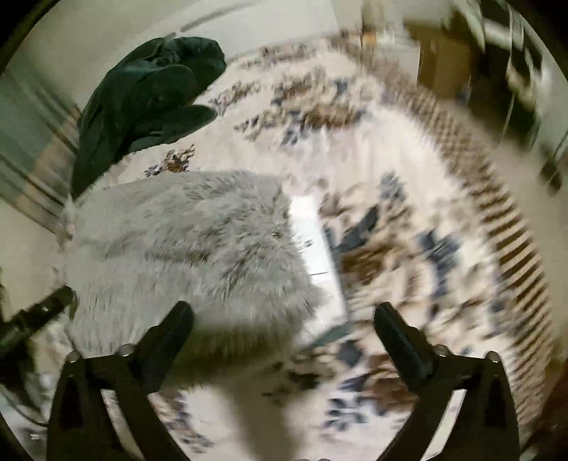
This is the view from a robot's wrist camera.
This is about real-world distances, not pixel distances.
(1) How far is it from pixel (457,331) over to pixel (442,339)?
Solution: 0.038 meters.
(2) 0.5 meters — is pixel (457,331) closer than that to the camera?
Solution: Yes.
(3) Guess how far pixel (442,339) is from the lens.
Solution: 0.297 meters.
